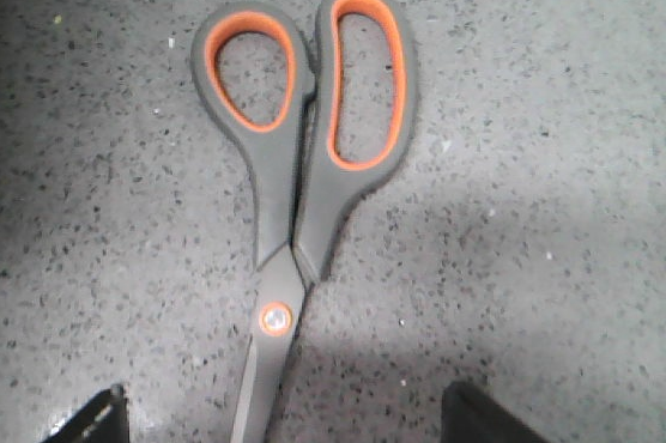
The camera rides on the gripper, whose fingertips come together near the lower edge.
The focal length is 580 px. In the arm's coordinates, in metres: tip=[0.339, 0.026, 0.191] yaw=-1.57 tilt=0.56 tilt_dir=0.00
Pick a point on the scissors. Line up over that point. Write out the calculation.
Scissors: at (297, 232)
Going straight down, the gripper lands at: (289, 410)
Offset right in the image ≈ 0.005 m
Offset up in the image ≈ 0.058 m
Image right, in the arm's axes = (cos(yaw), sin(yaw)) = (cos(-1.57), sin(-1.57)) = (0.001, -1.000)
Image up, in the arm's axes = (-sin(yaw), cos(yaw)) = (1.000, 0.001)
Move = offset right * image right + offset up * image up = 0.005 * (0.001, -1.000) + 0.058 * (1.000, 0.001) = (0.058, -0.005) m
New position = tip + move = (0.339, 0.026) + (0.058, -0.005) = (0.397, 0.021) m
Length of the move = sqrt(0.058^2 + (-0.005)^2) = 0.058 m
Lined up already (within 0.02 m)? 0.058 >= 0.02, so no
